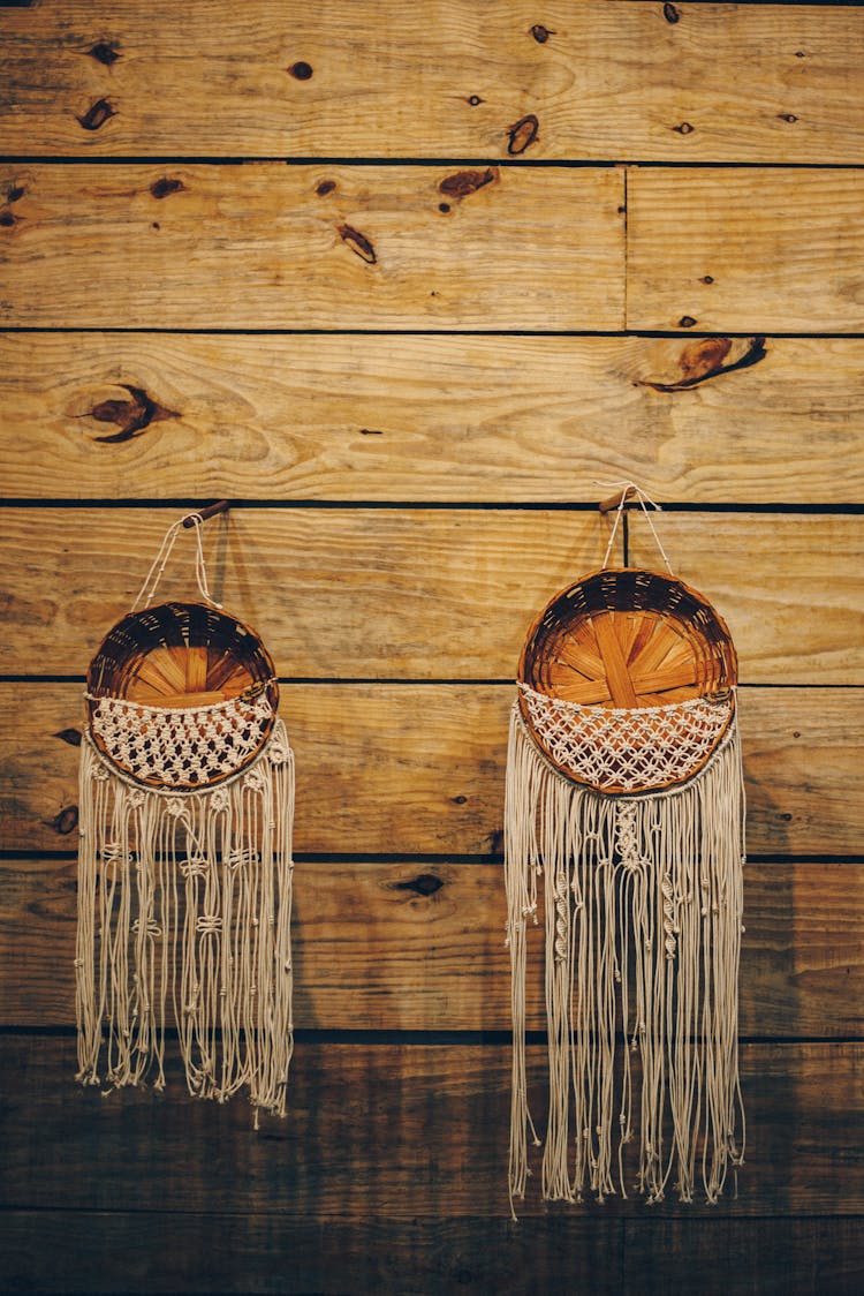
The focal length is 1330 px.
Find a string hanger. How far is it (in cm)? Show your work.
Position in the image: (168, 547)
Edges: (136, 610), (222, 499)
Apparent size = sqrt((222 - 136)^2 + (610 - 499)^2) = 140 px
Actual size: about 15.7 cm
Distance from the camera = focal length * actual size / apparent size = 1330 * 15.7 / 140 = 149.2 cm
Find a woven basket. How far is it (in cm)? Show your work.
Position in the image: (627, 679)
Edges: (616, 791), (637, 567)
Apparent size = sqrt((637 - 616)^2 + (791 - 567)^2) = 225 px
Actual size: about 23.4 cm
Distance from the camera = focal length * actual size / apparent size = 1330 * 23.4 / 225 = 138.3 cm
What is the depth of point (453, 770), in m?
1.480
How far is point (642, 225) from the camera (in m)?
1.498
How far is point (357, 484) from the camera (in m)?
1.487
